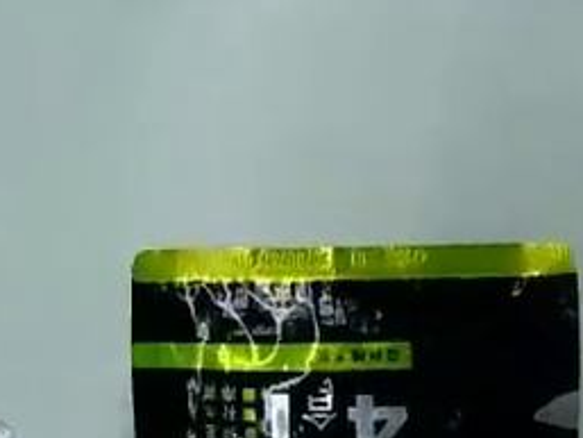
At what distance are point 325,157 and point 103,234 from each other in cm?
6.9

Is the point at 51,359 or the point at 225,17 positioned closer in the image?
the point at 51,359

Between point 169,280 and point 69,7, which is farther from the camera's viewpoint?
point 69,7

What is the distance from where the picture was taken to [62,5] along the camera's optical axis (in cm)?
16.0

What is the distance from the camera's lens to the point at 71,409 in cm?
12.4

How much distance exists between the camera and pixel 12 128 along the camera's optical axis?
5.86 inches

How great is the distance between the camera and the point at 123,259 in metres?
0.13

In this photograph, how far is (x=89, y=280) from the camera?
132mm

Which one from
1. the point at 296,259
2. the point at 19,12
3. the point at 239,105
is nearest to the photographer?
the point at 296,259

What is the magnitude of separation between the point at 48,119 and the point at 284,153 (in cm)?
8.4

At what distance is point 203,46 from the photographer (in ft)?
0.48

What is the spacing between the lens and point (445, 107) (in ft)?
0.44

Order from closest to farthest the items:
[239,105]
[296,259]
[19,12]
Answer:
[296,259] < [239,105] < [19,12]

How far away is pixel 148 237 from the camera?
0.13m

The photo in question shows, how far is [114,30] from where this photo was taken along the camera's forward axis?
153 mm

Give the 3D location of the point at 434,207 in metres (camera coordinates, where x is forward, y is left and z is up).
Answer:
(0.126, -0.039, 0.003)

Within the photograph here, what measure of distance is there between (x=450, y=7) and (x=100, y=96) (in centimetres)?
11.8

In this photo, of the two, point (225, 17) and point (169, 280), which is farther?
point (225, 17)

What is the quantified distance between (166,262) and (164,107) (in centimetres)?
5.0

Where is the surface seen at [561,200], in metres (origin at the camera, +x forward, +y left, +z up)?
(0.123, -0.077, 0.007)

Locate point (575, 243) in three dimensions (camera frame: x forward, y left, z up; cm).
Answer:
(12.0, -8.0, -0.6)

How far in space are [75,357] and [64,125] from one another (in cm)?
7.4

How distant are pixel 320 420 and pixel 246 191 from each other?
0.211ft
